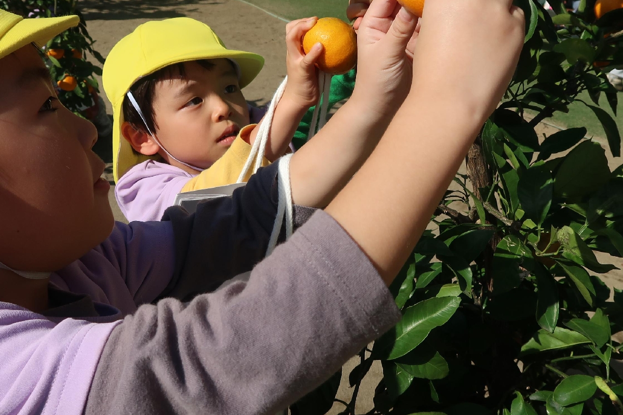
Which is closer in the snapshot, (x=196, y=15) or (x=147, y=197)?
(x=147, y=197)

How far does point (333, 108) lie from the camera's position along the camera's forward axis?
2926mm

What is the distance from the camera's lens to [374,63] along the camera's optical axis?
104cm

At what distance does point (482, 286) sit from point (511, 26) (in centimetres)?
85

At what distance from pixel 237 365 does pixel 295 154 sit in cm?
53

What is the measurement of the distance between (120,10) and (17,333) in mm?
6692

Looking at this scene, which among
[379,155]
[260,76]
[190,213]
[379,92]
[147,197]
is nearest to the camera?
[379,155]

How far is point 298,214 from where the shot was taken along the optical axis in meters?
1.10

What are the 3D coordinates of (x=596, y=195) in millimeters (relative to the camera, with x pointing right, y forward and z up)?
(488, 1180, 22)

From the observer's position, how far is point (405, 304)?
1251 millimetres

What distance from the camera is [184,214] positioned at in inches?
50.9

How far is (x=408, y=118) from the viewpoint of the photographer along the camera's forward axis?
2.35 ft

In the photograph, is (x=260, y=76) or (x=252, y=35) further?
(x=252, y=35)

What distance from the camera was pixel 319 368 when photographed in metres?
0.68

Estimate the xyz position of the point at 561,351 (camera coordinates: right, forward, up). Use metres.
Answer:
(0.46, 1.27, -0.26)

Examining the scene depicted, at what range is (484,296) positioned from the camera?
1.44 meters

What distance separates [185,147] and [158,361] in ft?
3.84

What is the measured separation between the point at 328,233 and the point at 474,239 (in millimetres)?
596

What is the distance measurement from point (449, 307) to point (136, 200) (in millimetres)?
969

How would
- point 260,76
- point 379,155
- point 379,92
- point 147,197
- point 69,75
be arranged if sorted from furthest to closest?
point 260,76 → point 69,75 → point 147,197 → point 379,92 → point 379,155

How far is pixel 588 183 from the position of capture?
45.8 inches

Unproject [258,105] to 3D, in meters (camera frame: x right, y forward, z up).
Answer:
(-0.36, 4.63, 0.69)

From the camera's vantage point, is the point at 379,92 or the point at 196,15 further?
the point at 196,15
